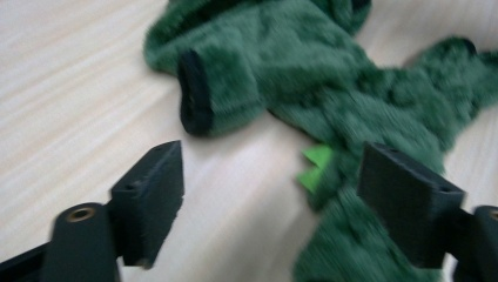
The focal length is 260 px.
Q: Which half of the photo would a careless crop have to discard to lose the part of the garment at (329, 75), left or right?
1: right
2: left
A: 1
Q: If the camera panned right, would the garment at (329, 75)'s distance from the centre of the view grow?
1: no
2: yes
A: 1
